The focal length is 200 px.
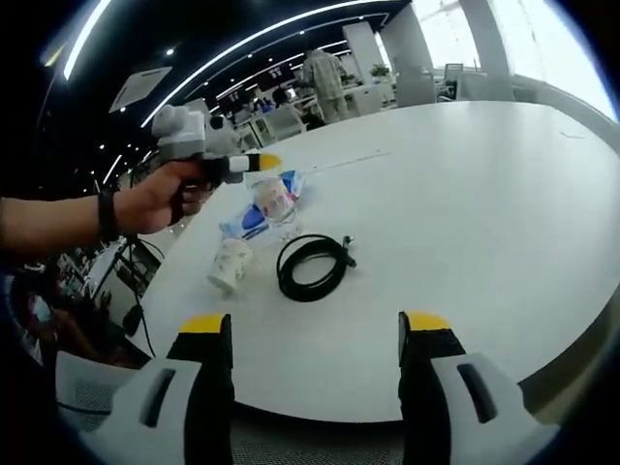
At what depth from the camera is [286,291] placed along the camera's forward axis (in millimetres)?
285

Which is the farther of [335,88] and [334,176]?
[335,88]

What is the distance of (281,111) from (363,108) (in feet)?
3.97

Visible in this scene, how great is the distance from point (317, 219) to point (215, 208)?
468 millimetres

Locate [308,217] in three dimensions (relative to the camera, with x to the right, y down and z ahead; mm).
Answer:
(-11, -24, 415)

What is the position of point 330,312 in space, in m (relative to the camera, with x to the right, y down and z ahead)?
(0.021, 0.104, 0.241)

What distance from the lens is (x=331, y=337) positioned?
21.4cm

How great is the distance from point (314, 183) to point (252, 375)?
449 millimetres

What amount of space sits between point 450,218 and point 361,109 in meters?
2.93

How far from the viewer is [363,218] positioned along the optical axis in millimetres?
351

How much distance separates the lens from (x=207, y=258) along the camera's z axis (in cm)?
44.7

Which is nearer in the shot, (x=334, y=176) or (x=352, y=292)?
(x=352, y=292)

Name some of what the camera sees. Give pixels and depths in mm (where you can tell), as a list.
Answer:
- round white table [484, 194]: 273 mm
- coiled black cable [312, 263]
- blue packet [254, 221]: 464 mm
- paper cup [230, 263]: 317 mm

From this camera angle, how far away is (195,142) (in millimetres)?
203

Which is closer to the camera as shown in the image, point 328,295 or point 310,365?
point 310,365

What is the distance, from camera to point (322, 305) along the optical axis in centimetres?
25.3

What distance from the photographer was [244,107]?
2999mm

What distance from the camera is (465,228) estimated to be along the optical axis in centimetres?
24.6
